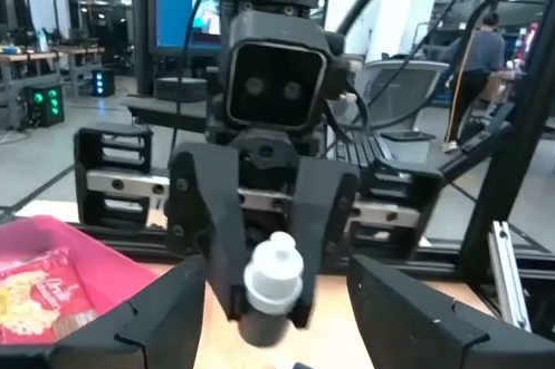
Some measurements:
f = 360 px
If a point cloud filter discards everything nearer than a cutoff distance, which of the small bottle at (275,268) or the red food packet at (36,308) could survive while the other is cut?
Answer:
the red food packet
A curtain drawn across the picture starting from the left side would cover which first, the red food packet at (36,308) or the small bottle at (275,268)?
Answer:
the red food packet
If a sensor reports each object's distance from the lens in meters, which reading would be lower, the small bottle at (275,268) or the red food packet at (36,308)?
Answer:
the small bottle
Hooking the red food packet at (36,308) and towing it rightward across the picture would take it which way, toward the centre or away from the centre?
Answer:
toward the centre
